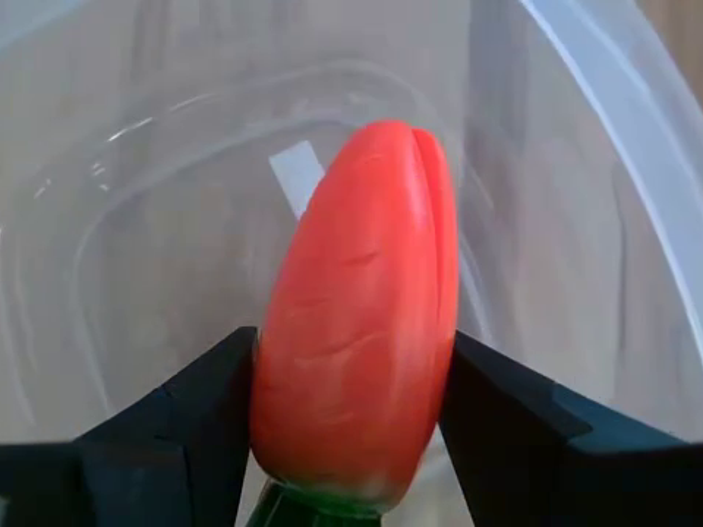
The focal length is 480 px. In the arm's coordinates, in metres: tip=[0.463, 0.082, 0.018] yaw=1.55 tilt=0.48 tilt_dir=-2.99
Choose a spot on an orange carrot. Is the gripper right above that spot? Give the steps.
Orange carrot: pixel (361, 306)
Spot straight below the gripper: (347, 347)
Error right in the picture ≈ 0.002 m
Error up in the picture ≈ 0.009 m
Picture right, in the arm's axes = (cos(yaw), sin(yaw)) = (cos(1.55), sin(1.55)) = (0.021, 1.000)
Picture up, in the arm's axes = (-sin(yaw), cos(yaw)) = (-1.000, 0.021)
Move = error right × picture right + error up × picture up = 0.002 × (0.021, 1.000) + 0.009 × (-1.000, 0.021) = (-0.009, 0.002) m
New position = tip + move = (0.463, 0.082) + (-0.009, 0.002) = (0.454, 0.084) m
Distance to move = √((-0.009)² + 0.002²) = 0.009 m
Lined up (within 0.02 m)? 0.009 < 0.02, so yes
